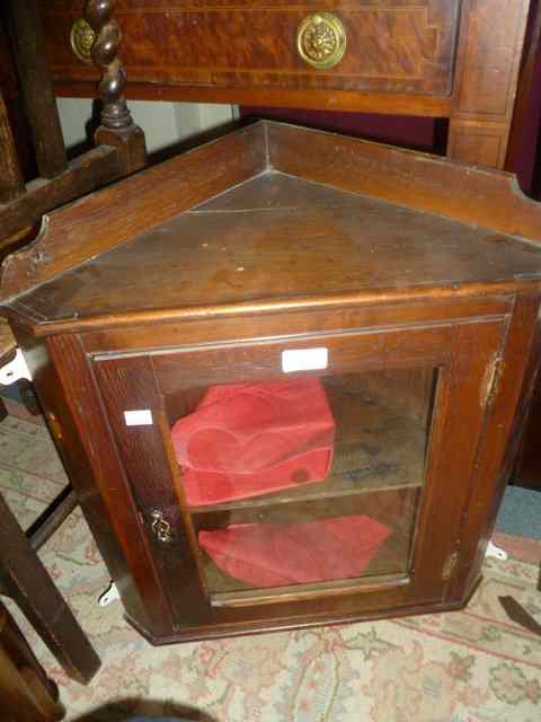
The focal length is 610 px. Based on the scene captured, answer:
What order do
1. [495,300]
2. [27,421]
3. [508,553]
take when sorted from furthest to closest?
[27,421] > [508,553] > [495,300]

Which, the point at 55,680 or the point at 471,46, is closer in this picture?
the point at 471,46

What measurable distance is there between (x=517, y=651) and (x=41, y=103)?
4.09 feet

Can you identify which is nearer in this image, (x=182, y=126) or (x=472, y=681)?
(x=472, y=681)

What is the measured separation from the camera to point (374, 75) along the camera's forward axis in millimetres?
805

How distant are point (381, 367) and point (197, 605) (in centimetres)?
59

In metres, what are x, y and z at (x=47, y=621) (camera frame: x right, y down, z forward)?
(-0.37, 0.43, 1.01)

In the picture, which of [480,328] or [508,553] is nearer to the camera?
[480,328]

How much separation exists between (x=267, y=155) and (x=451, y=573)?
0.77 meters

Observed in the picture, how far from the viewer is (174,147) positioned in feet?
4.43

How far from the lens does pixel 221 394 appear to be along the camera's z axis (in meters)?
0.93

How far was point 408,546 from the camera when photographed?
1.04 m

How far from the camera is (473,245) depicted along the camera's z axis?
76 centimetres

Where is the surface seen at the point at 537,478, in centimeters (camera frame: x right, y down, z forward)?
(60, 27, 138)

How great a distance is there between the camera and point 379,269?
0.72 meters

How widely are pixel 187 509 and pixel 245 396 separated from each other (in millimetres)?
202

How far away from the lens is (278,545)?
111 cm

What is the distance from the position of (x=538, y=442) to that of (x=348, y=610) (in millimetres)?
545

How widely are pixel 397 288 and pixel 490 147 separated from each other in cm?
29

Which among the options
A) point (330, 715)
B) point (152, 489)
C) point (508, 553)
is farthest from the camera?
point (508, 553)

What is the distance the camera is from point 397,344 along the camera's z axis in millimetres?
727

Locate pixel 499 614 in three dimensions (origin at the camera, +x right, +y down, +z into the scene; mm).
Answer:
(455, 502, 1206)

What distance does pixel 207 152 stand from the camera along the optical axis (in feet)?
2.84
